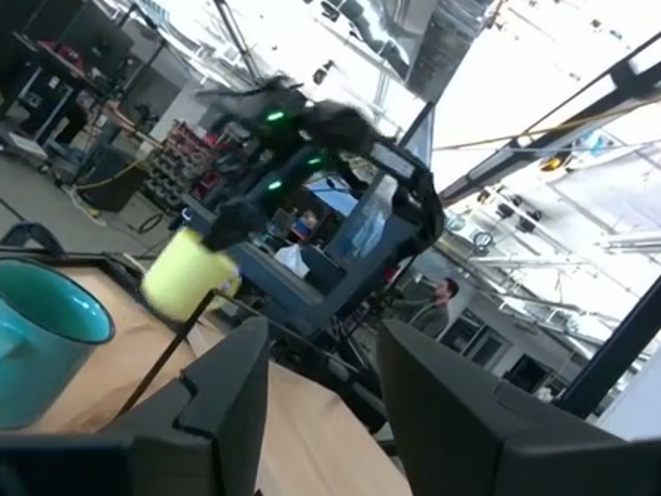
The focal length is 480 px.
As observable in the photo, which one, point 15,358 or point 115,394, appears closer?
point 15,358

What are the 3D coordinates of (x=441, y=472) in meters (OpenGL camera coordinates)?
(0.017, -0.034, -0.074)

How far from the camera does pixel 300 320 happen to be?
2.591 feet

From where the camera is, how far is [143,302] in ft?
2.581

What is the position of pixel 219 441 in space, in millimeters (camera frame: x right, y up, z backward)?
(-14, -24, -57)

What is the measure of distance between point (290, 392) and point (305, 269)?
0.902m

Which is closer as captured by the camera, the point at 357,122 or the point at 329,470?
the point at 329,470

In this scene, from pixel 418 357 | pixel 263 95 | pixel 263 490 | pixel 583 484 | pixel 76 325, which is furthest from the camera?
pixel 263 95

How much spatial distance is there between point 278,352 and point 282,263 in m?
0.586

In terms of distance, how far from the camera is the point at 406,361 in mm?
87

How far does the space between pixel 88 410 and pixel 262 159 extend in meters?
0.339

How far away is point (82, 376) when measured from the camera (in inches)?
18.77

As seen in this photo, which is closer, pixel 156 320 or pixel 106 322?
pixel 106 322

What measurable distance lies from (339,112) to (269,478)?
0.453m

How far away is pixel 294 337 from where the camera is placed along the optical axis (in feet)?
2.464

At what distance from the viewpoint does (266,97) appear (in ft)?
1.868

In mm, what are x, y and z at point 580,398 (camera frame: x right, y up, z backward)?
(363, -221, -738)

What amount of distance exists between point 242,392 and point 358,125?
0.575 metres

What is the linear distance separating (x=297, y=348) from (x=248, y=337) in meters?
0.685

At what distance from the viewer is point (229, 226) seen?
1.977 feet

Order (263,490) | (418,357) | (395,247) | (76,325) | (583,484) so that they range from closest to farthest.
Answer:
1. (583,484)
2. (418,357)
3. (263,490)
4. (76,325)
5. (395,247)

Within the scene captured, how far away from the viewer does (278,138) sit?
580 mm

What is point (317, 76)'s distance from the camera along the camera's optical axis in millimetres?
4861
